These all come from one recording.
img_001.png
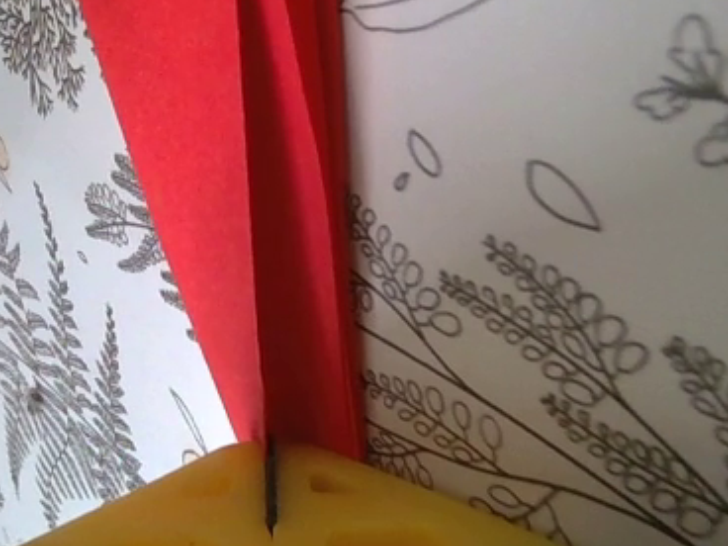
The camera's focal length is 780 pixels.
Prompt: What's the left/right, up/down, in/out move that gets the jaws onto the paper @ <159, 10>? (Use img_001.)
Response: 13mm left; 52mm up; 22mm forward.

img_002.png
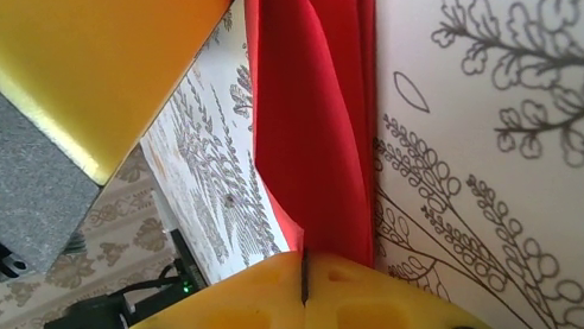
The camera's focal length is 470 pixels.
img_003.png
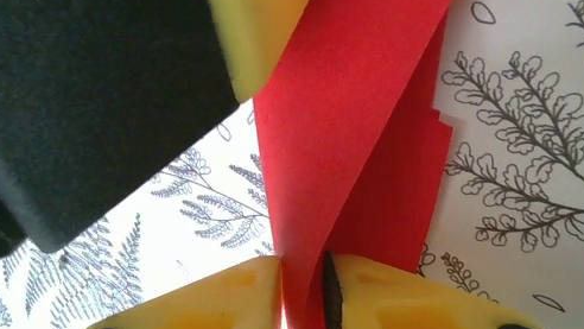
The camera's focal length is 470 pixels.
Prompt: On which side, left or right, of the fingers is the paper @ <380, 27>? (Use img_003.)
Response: Right.

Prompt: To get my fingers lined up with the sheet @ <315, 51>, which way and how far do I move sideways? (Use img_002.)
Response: 1mm right.

